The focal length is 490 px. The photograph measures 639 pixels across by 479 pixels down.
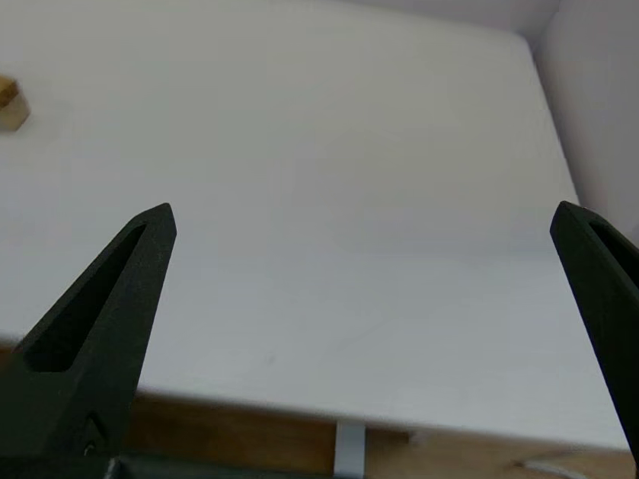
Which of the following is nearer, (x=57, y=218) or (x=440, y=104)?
(x=57, y=218)

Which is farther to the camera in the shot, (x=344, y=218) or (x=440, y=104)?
(x=440, y=104)

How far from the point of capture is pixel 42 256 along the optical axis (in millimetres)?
386

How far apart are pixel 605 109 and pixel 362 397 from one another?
1.385 feet

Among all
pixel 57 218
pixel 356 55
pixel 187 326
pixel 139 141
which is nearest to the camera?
pixel 187 326

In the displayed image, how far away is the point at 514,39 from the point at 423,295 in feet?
1.593

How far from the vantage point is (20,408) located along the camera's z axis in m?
0.070

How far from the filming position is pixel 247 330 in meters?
0.372

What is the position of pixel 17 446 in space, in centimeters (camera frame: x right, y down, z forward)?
(-4.0, 2.8, 6.5)

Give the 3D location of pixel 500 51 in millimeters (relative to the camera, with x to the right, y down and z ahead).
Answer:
(253, -263, 686)

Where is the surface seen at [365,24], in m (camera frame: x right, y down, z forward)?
(0.064, -0.296, 0.678)

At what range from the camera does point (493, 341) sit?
0.397 m

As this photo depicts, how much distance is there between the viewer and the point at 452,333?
15.60 inches

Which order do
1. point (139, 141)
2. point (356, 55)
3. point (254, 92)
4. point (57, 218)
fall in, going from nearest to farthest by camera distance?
point (57, 218)
point (139, 141)
point (254, 92)
point (356, 55)

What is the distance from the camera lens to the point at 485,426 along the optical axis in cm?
35.2

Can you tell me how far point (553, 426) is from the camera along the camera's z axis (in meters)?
0.361

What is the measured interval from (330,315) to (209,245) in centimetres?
11.8

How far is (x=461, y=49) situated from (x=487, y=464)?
2.729 feet

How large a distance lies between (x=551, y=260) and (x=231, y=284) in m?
0.294

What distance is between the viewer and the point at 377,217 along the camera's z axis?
1.514 feet

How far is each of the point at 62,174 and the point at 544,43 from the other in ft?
2.155

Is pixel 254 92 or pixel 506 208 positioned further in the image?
pixel 254 92

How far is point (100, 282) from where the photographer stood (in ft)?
0.321
